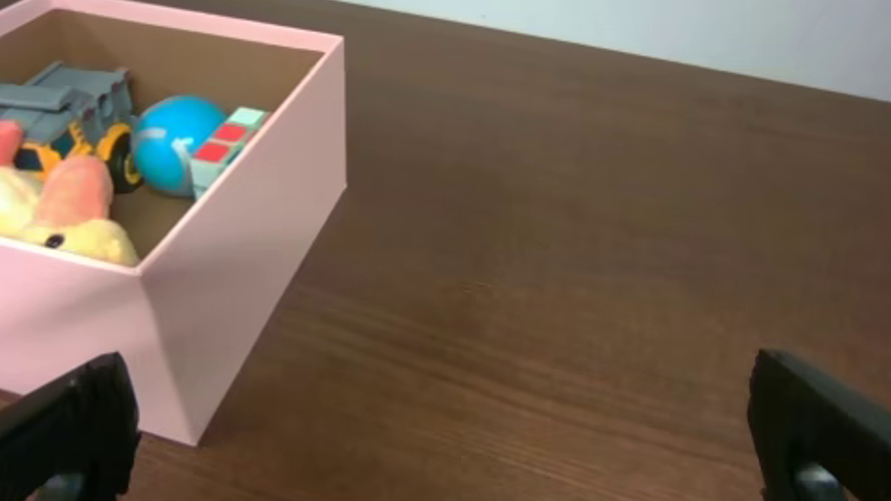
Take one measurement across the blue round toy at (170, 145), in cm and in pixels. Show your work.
Physical size ≈ 5.6 cm
Edge pixels: (153, 185), (191, 97)
Apparent size = √((191 - 153)² + (185 - 97)²) = 96 px
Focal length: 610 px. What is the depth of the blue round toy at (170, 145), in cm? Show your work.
Depth = focal length × physical size / apparent size = 610 × 5.6 / 96 = 35.6 cm
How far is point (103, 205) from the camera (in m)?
0.249
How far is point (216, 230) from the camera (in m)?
0.231
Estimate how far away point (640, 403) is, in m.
0.275
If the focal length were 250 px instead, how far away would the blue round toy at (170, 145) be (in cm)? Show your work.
Depth = focal length × physical size / apparent size = 250 × 5.6 / 96 = 14.6 cm
